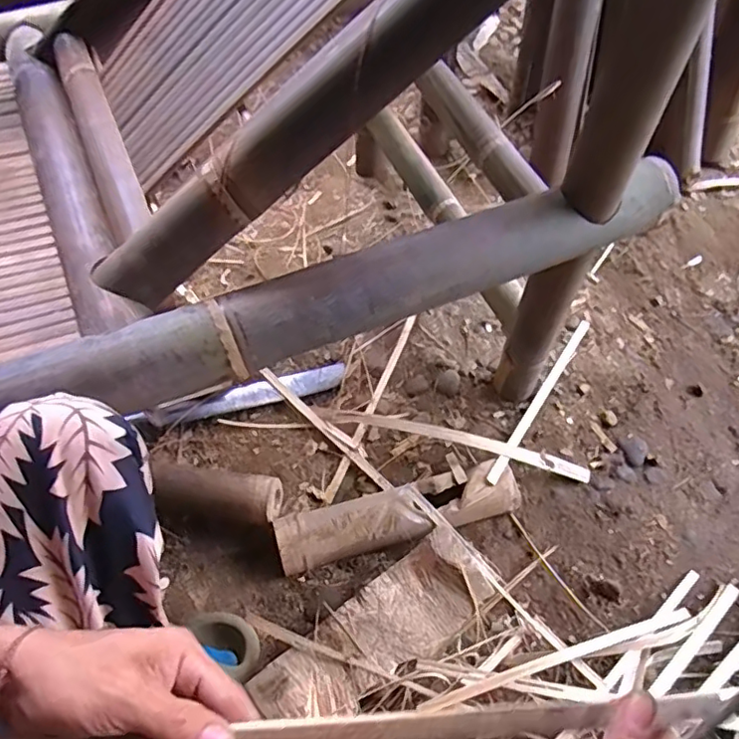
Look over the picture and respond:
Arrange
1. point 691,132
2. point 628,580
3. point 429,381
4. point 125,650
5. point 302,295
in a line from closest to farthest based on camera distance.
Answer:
point 125,650 → point 302,295 → point 628,580 → point 429,381 → point 691,132

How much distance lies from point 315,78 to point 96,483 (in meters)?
0.343

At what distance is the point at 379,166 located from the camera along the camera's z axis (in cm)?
111.2

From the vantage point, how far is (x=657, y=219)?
2.013 ft

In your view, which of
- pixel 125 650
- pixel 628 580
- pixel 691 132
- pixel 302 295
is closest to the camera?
pixel 125 650

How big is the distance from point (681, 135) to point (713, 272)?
0.803 feet

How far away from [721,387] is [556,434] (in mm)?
281

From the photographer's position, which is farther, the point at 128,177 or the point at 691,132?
the point at 691,132

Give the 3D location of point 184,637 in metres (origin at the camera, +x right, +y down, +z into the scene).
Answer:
(-0.103, 0.150, 0.310)

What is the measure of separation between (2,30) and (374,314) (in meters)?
0.574

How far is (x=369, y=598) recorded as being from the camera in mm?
645

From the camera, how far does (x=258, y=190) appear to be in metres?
0.497

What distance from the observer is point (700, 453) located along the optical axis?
82.2 centimetres

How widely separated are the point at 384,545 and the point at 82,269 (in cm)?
45.3

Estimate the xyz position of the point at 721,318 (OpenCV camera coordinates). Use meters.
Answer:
(0.572, -0.076, 0.957)

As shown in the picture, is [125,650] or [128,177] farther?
[128,177]

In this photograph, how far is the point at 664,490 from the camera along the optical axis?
78.5cm

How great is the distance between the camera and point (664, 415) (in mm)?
856

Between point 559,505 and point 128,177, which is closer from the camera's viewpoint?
point 128,177

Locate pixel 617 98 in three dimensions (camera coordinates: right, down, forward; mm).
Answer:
(201, -214, 504)

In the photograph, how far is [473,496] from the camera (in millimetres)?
730

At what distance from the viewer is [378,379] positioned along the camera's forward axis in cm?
86.9

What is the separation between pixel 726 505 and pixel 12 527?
2.747 feet
